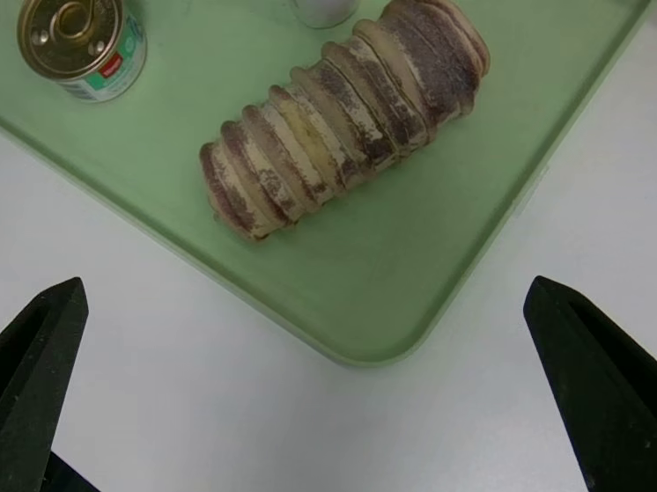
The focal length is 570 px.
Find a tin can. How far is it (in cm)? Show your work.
Position in the image: (84, 47)
Opposite edges: (20, 51), (145, 51)
Size in pixels = 145 − 20 = 125 px
Actual size ≈ 7.0 cm
Distance = focal length × actual size / size in pixels = 570 × 7.0 / 125 = 31.9 cm
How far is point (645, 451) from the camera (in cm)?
7.3
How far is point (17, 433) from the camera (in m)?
0.088
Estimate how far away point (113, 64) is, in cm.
31.8
